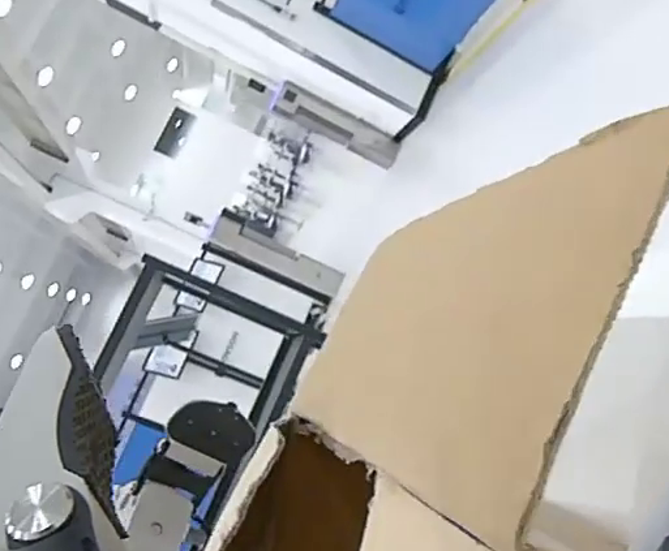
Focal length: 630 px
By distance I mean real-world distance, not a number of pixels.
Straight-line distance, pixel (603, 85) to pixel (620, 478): 220.6 cm.
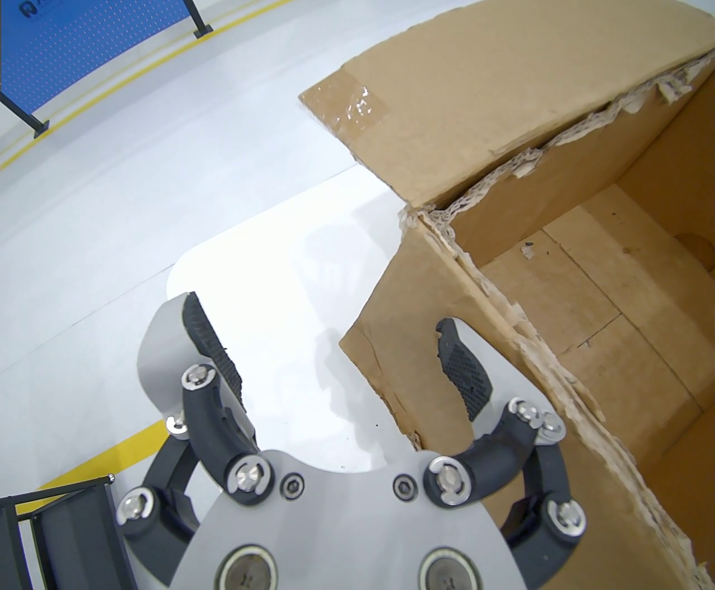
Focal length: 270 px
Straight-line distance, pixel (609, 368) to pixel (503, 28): 27.7 cm.
